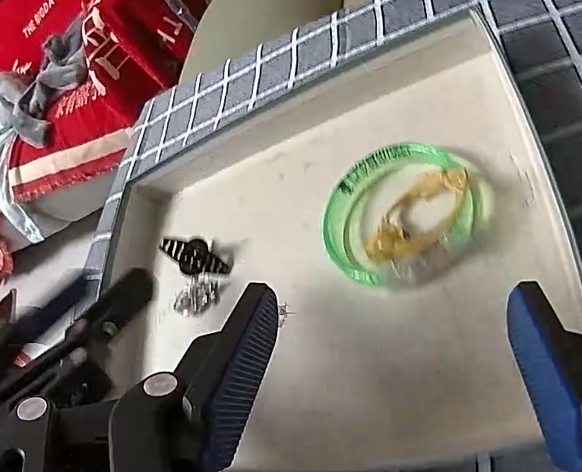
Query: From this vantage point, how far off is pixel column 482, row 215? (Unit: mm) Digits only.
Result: 197
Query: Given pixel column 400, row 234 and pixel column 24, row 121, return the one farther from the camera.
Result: pixel column 24, row 121
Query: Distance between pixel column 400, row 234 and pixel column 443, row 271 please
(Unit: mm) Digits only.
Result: 27
